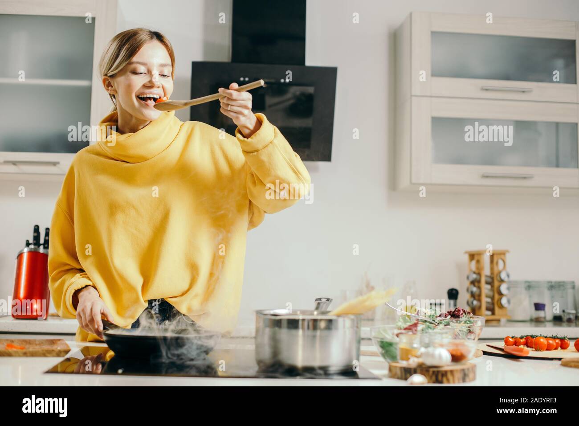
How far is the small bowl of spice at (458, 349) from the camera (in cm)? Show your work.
Edge pixels: (434, 343), (476, 343)
True size ≈ 6.5 cm
Size in the image = 476 − 434 = 42 px
Focal length ≈ 510 px
Distance from the camera = focal length × true size / size in the image = 510 × 6.5 / 42 = 78.9 cm
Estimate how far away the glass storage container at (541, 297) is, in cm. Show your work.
Edge pixels: (539, 280), (546, 320)
True size ≈ 21.1 cm
Size in the image = √((546 − 539)² + (320 − 280)²) = 41 px
Distance from the camera = focal length × true size / size in the image = 510 × 21.1 / 41 = 262.5 cm
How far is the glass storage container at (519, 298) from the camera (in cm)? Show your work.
Edge pixels: (519, 280), (519, 321)
True size ≈ 21.5 cm
Size in the image = 321 − 280 = 41 px
Distance from the camera = focal length × true size / size in the image = 510 × 21.5 / 41 = 267.4 cm
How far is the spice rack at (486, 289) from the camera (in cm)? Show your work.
Edge pixels: (487, 249), (489, 321)
True size ≈ 36.0 cm
Size in the image = √((489 − 487)² + (321 − 249)²) = 72 px
Distance from the camera = focal length × true size / size in the image = 510 × 36.0 / 72 = 255.0 cm
